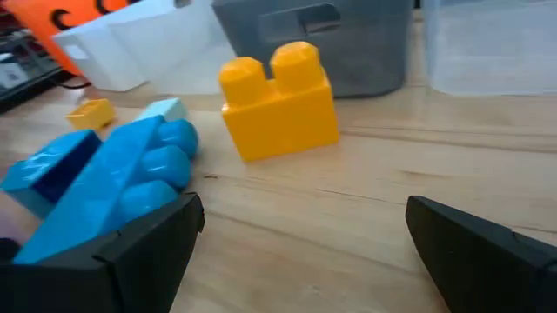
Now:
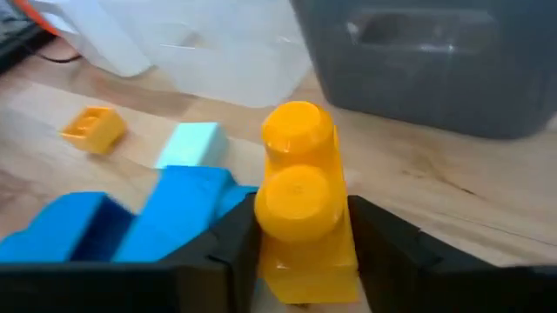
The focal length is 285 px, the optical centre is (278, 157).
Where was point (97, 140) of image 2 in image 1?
[93, 118]
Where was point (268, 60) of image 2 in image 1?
[213, 54]
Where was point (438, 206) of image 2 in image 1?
hidden
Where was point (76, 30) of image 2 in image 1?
[87, 56]
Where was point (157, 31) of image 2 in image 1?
[143, 41]
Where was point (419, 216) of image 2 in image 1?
hidden
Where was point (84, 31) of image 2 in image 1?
[94, 54]
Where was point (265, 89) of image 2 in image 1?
[214, 77]
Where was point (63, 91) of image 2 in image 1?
[71, 105]
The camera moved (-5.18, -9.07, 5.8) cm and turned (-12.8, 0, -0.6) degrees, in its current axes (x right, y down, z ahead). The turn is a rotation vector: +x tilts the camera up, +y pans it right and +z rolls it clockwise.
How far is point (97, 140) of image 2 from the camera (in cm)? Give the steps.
Match in image 1: (93, 118)
Lens distortion: small
Without the rotation = (93, 118) rotated by (12.8, 0, 0.6) degrees = (83, 48)
Shift in y = 48 - 140 = -92 px
Pixels from centre = 48 - 157 = -109 px
Depth = (focal length · move down - pixels from centre · move ahead) / shift = (285 · (-9.07) - (-109) · 5.8) / (-92) = (-2584.95 - (-632.2)) / (-92) = -1952.75 / (-92) = 21.2 cm
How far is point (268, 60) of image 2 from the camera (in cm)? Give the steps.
Match in image 1: (213, 54)
Lens distortion: small
Without the rotation = (213, 54) rotated by (12.8, 0, 0.6) degrees = (207, -27)
Shift in y = -27 - 60 = -87 px
Pixels from centre = -27 - 157 = -184 px
Depth = (focal length · move down - pixels from centre · move ahead) / shift = (285 · (-9.07) - (-184) · 5.8) / (-87) = (-2584.95 - (-1067.2)) / (-87) = -1517.75 / (-87) = 17.4 cm
